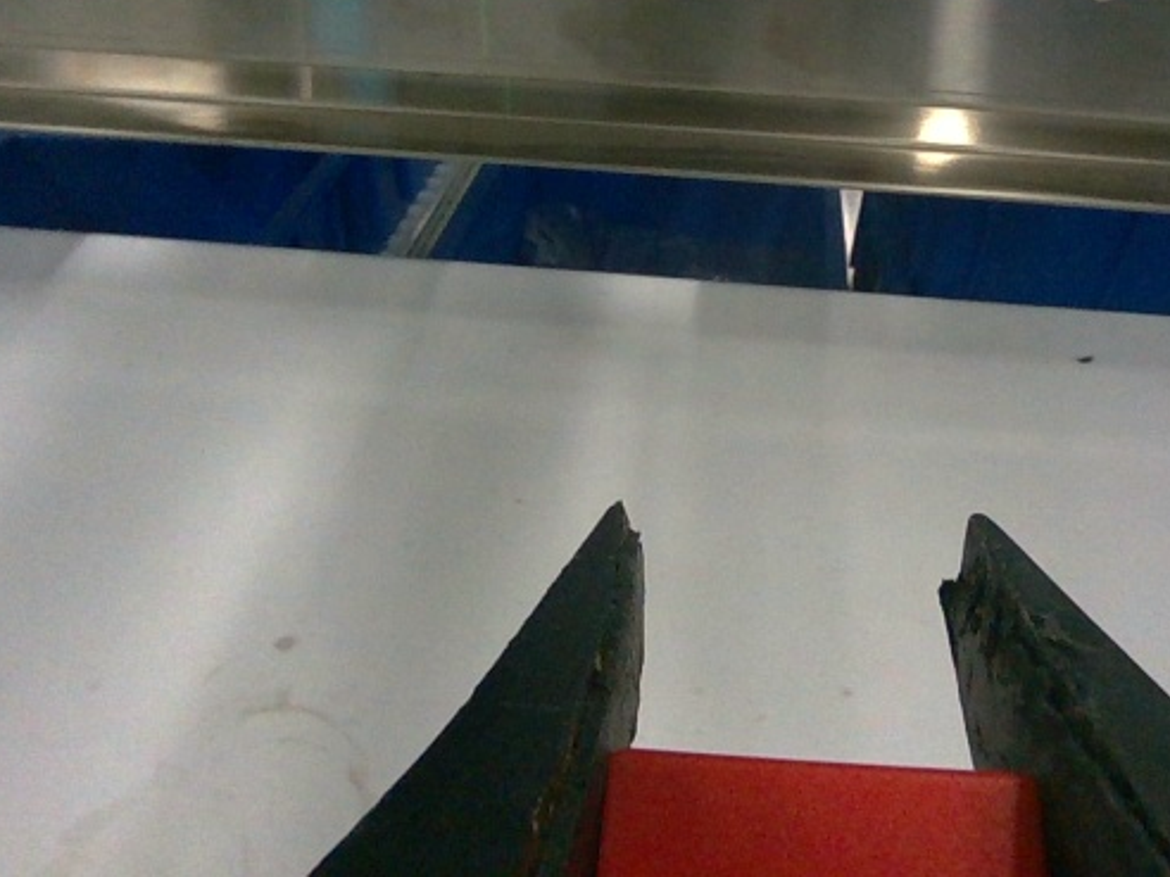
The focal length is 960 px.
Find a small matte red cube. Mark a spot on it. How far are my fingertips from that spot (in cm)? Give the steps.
Where the fingertips would meet: at (796, 548), depth ≈ 10.1 cm
Small matte red cube: at (688, 816), depth ≈ 6.8 cm
Forward = object depth - fingertip depth = 6.8 - 10.1 = -3.3 cm
Right of the fingertips ≈ -1.1 cm
Down from the fingertips ≈ 1.1 cm
Straight-line distance = sqrt(forward^2 + right^2 + down^2) = sqrt((-3.3)^2 + (-1.1)^2 + 1.1^2) = 3.6 cm
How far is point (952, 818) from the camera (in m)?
0.07
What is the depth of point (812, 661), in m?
0.29
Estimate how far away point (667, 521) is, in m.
0.32
